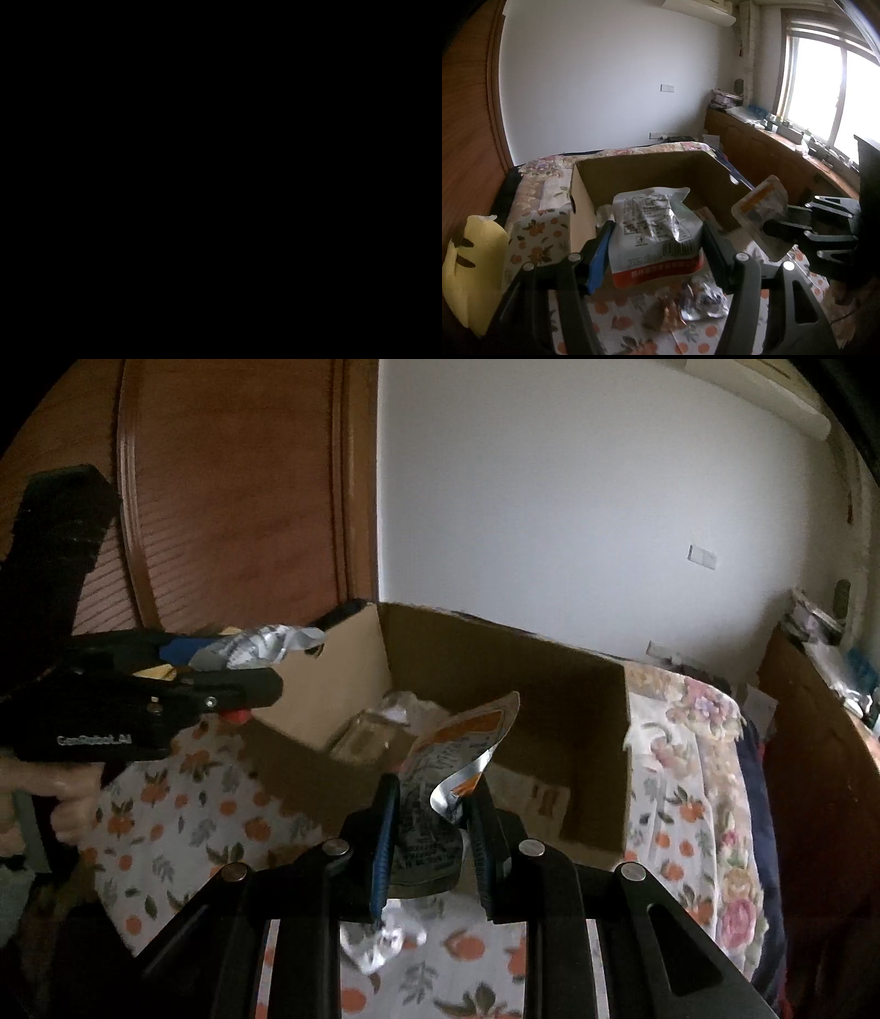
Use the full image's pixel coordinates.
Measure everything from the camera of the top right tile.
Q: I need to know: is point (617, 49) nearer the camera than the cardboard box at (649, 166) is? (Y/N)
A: N.
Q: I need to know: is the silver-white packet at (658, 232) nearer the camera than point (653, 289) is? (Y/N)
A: Y.
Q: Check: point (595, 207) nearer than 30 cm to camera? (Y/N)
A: N.
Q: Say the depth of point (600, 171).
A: 33.6 cm.
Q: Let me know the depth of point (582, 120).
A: 163.8 cm.
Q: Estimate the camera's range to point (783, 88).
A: 128.1 cm.
